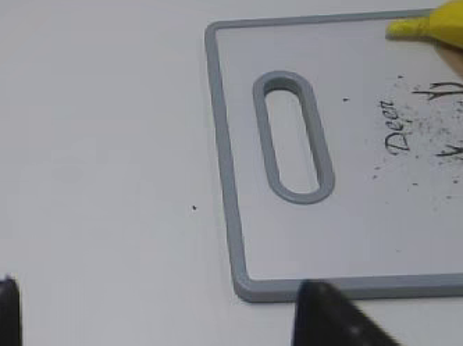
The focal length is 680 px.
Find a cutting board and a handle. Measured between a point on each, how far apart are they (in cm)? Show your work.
Cutting board: at (398, 199), depth ≈ 39.7 cm
Handle: at (277, 81), depth ≈ 46.4 cm
Offset across the image ≈ 9.4 cm
Depth offset = 46.4 - 39.7 = 6.7 cm
Straight-line distance = √(offset across the image² + depth offset²) = √(9.4² + 6.7²) = 11.5 cm
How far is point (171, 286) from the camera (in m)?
0.37
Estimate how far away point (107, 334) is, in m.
0.36
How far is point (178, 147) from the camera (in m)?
0.44
